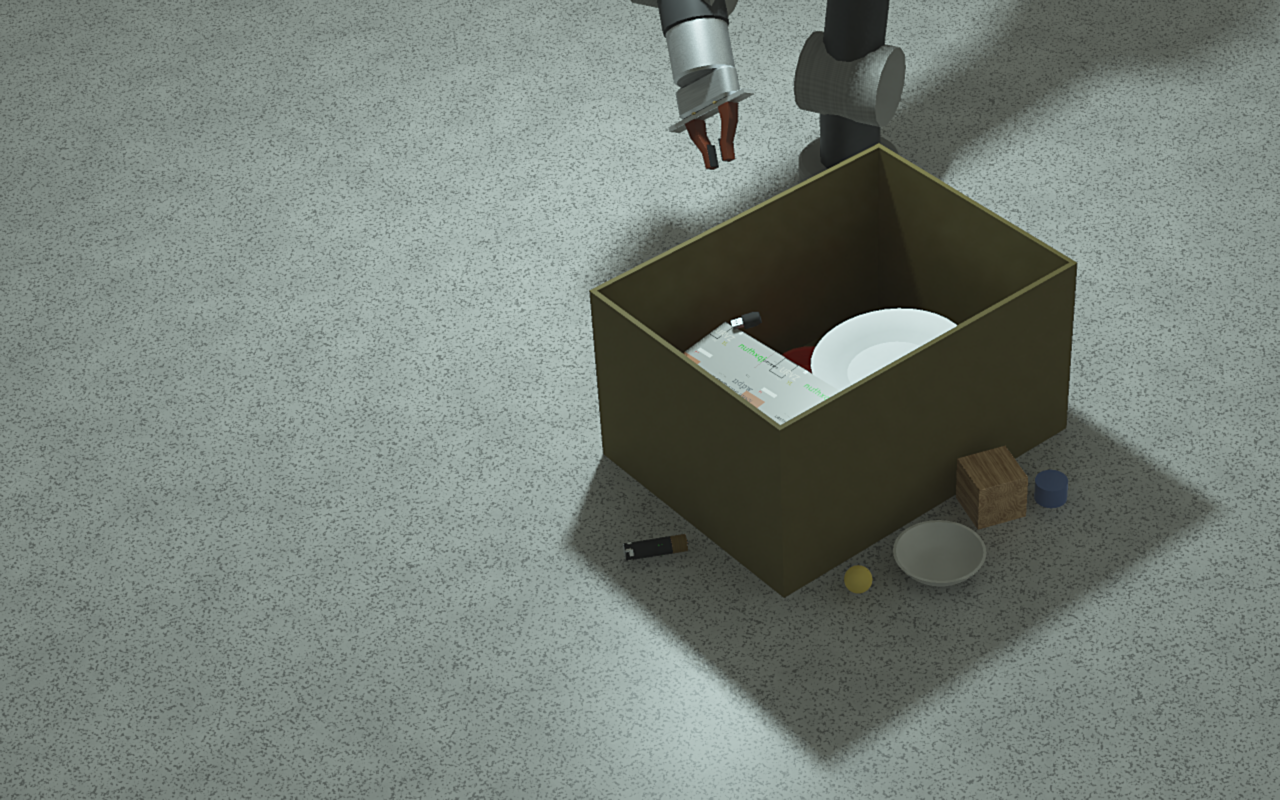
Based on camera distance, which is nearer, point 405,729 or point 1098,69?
point 405,729

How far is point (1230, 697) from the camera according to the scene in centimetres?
241.2

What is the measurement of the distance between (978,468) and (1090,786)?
0.399 m

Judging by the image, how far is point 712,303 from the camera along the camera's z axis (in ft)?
8.945

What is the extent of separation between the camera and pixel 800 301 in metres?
2.820

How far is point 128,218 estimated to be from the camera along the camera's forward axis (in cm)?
313.9

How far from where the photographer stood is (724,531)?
2.592 m

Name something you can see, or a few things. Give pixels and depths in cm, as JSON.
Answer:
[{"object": "cube", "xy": [991, 487], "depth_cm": 258.2}, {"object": "ball", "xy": [858, 579], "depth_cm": 253.2}]

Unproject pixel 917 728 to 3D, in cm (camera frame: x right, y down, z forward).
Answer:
(26.3, 31.1, 240.3)

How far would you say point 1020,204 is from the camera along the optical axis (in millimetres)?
3059

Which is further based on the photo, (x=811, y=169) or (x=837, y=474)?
(x=811, y=169)

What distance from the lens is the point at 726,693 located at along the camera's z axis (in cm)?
245.3

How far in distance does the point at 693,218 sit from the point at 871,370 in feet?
1.554

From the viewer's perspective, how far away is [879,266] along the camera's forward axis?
2876 mm

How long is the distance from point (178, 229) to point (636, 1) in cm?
69.2

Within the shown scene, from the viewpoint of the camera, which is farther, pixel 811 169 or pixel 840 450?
pixel 811 169

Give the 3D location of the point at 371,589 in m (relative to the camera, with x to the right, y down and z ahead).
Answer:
(-0.274, 0.194, 2.594)

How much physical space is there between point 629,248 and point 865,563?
0.616m
